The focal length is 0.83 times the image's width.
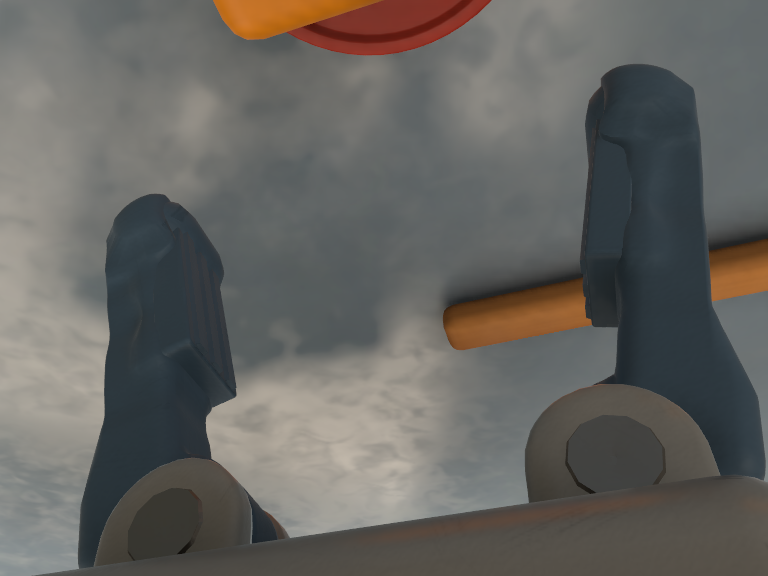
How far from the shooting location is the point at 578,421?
0.067 m

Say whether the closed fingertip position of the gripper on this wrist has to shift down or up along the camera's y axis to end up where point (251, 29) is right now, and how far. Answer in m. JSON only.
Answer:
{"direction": "up", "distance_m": 0.052}

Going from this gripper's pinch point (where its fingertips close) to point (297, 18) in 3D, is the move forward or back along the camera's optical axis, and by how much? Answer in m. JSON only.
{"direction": "forward", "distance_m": 0.057}

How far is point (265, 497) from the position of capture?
0.594 meters

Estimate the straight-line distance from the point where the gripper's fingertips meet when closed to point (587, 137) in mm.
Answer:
37

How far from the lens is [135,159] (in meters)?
0.325

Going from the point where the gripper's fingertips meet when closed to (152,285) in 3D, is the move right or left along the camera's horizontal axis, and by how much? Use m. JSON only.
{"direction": "left", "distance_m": 0.039}

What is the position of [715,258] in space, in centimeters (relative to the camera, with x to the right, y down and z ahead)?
(18.9, -1.7, 36.7)

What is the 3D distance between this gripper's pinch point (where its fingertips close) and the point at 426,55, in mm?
188

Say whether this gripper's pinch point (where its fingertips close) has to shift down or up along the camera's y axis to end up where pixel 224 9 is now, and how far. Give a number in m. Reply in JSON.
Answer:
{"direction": "up", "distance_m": 0.056}

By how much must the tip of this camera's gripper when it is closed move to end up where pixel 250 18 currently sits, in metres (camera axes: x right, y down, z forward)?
(-0.037, -0.054, 0.056)

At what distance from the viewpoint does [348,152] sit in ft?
1.065

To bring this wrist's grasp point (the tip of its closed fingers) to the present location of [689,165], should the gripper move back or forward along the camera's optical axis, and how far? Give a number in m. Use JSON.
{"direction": "back", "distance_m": 0.031}

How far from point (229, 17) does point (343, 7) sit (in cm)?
3.2

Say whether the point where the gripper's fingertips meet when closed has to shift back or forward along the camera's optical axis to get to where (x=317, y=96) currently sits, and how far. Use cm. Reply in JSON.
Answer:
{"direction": "forward", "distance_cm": 18.0}

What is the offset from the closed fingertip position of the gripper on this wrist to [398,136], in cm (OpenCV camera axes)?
(0.7, -5.5, 19.7)

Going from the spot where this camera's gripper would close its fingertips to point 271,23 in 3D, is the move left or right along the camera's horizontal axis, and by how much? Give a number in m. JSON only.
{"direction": "left", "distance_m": 0.032}

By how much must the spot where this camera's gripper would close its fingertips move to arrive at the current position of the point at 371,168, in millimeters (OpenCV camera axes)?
(-7, -41, 210)
